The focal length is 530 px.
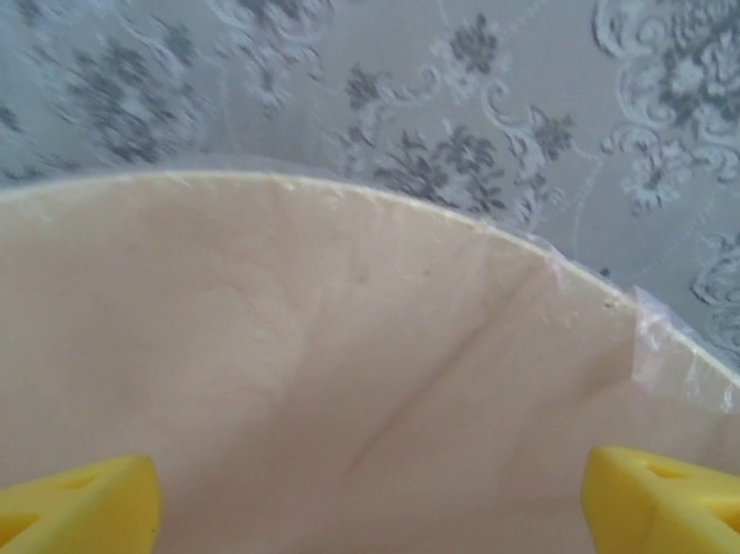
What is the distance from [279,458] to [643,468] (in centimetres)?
16.2

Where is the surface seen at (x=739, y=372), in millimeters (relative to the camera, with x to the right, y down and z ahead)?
(124, 32, 177)

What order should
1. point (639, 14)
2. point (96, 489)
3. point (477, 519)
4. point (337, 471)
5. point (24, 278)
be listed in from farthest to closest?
point (337, 471) → point (477, 519) → point (24, 278) → point (639, 14) → point (96, 489)

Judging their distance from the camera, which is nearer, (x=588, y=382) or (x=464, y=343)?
(x=588, y=382)

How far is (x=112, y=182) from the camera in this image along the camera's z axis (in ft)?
0.454

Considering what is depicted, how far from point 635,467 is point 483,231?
0.077 metres

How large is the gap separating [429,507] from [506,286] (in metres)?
0.101

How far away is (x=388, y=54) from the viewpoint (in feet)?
0.474

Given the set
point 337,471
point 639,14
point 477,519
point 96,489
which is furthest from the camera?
point 337,471

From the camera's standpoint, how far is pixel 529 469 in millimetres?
171

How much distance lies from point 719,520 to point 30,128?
0.802ft

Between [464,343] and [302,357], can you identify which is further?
[302,357]

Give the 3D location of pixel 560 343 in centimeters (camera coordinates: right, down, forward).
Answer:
(5.3, 1.8, 14.7)

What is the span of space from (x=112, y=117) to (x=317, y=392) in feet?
0.412

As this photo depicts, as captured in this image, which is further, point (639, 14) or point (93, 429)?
point (93, 429)

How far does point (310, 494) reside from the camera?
222mm

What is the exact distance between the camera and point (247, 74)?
0.529 ft

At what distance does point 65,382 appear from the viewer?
6.68 inches

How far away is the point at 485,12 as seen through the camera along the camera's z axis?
130 mm

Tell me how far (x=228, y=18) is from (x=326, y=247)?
7.2cm

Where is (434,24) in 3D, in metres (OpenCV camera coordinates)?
(0.017, -0.065, 0.136)

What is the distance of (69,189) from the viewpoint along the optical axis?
0.440ft

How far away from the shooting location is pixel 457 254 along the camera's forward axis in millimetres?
152
